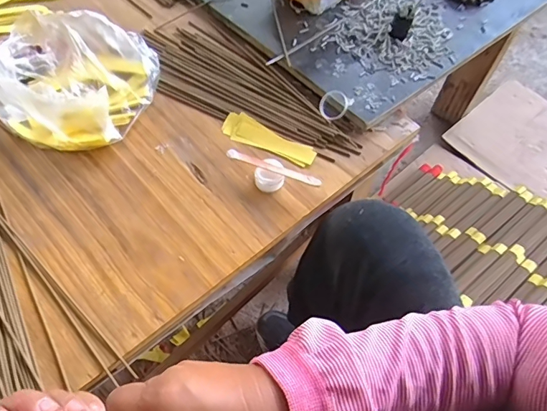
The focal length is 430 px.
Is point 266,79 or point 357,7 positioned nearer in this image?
point 266,79

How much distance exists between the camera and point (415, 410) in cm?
27.8

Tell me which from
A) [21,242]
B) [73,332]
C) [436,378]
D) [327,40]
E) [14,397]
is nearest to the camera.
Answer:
[14,397]

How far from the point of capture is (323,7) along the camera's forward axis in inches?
27.86

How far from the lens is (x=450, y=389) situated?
285 mm

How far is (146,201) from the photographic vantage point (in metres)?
0.53

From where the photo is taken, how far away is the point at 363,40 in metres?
0.67

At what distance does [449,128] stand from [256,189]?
81.3 centimetres

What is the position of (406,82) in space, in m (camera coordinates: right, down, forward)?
(0.178, -0.167, 0.630)

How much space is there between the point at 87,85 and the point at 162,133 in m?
0.12

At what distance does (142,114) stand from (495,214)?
0.73 metres

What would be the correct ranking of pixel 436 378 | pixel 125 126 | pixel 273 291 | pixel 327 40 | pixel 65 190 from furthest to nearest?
pixel 273 291 → pixel 327 40 → pixel 125 126 → pixel 65 190 → pixel 436 378

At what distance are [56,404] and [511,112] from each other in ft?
4.06

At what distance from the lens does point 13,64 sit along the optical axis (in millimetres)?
589

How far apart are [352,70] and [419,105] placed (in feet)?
2.15

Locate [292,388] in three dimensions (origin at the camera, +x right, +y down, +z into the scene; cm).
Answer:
(1.0, 10.9, 25.2)

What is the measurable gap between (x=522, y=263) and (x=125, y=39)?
29.56 inches

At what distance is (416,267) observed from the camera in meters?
0.48

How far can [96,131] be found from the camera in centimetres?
53.2

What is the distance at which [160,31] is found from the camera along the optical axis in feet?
2.32

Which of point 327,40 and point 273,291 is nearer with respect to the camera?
point 327,40

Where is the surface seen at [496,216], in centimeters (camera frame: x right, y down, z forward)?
(44.6, 2.6, 92.8)
